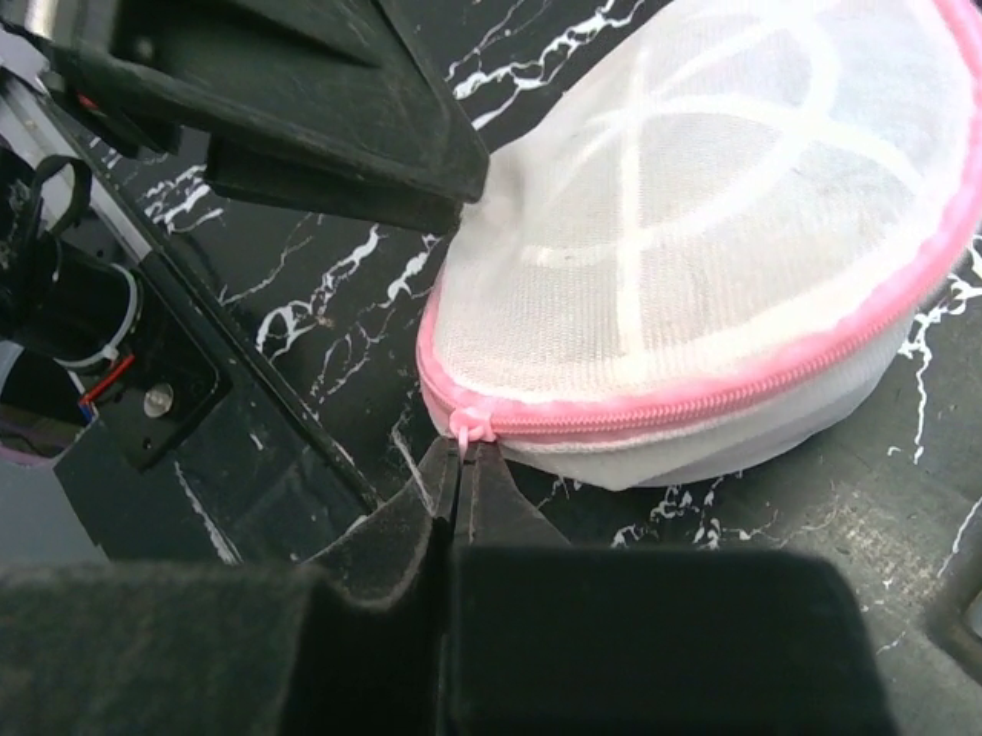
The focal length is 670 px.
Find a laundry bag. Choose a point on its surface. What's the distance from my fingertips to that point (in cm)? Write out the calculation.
Where the fingertips would meet: at (463, 453), depth ≈ 14.9 cm
Laundry bag: at (720, 226), depth ≈ 13.3 cm
Forward = object depth - fingertip depth = 13.3 - 14.9 = -1.6 cm
Right of the fingertips ≈ 5.2 cm
Down from the fingertips ≈ -4.7 cm
Straight-line distance = √(forward² + right² + down²) = √((-1.6)² + 5.2² + (-4.7)²) = 7.2 cm
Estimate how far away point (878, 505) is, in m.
0.236
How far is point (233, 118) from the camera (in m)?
0.133
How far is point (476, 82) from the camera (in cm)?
36.7
